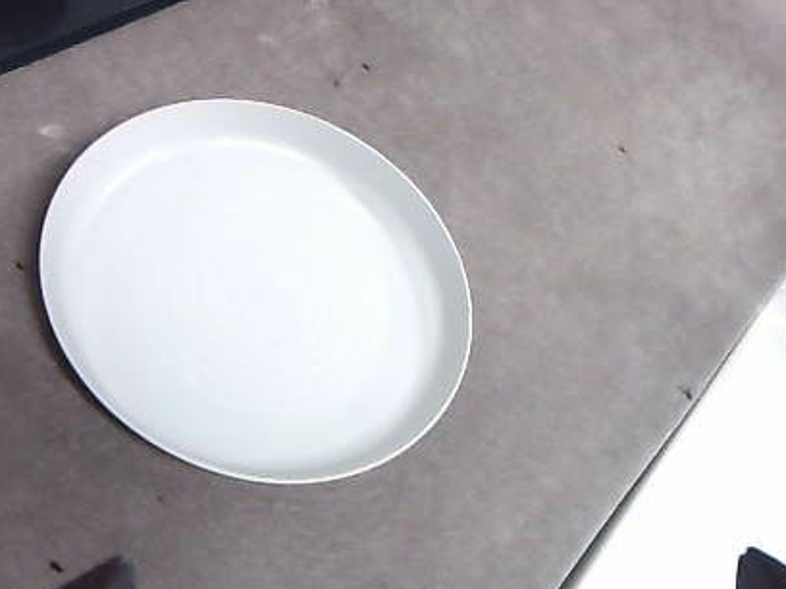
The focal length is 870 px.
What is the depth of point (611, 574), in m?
0.41
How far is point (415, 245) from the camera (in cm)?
43.2
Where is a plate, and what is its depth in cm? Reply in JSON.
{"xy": [257, 289], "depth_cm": 39.0}
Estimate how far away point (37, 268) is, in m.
0.36
